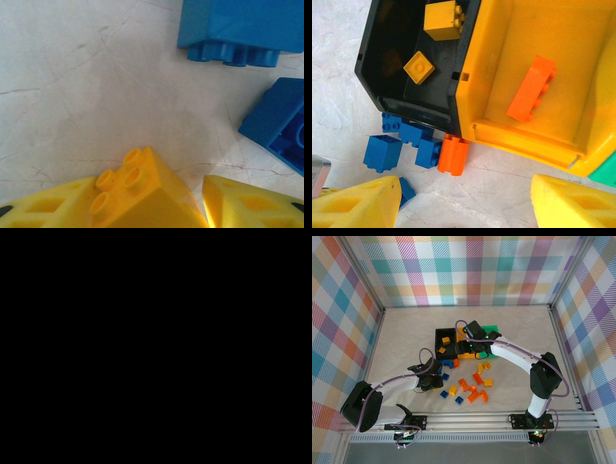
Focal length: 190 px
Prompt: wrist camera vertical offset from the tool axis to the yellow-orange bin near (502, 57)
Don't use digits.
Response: Four centimetres up

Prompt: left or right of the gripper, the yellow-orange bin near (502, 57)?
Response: Right

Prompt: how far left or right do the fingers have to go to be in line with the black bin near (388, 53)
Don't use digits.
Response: Nine centimetres to the left

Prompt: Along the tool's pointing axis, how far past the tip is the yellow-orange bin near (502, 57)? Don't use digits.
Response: Sixteen centimetres

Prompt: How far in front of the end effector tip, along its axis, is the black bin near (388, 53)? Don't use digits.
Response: Sixteen centimetres

